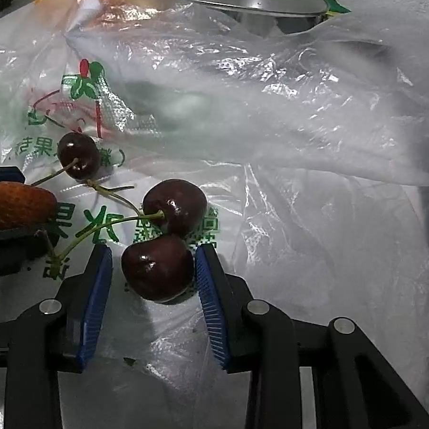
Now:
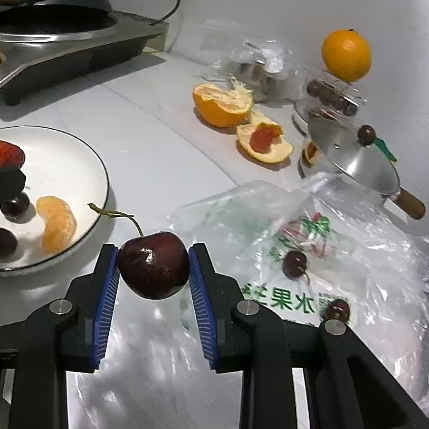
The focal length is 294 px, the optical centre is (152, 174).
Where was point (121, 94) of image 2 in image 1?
out of view
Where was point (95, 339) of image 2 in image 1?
on the gripper
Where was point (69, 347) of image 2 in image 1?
on the gripper
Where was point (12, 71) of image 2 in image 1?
out of view
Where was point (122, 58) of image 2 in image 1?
out of view
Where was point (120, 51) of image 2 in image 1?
out of view
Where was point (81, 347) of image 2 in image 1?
on the gripper
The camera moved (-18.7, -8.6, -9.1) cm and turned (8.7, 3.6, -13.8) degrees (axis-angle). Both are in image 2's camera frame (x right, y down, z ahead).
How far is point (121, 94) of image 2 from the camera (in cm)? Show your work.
Match in image 1: out of view, so can't triangulate
Estimated depth ≈ 47.3 cm
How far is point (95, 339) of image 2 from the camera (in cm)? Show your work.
Match in image 1: it moves with the camera, so can't triangulate
Estimated depth ≈ 7.0 cm
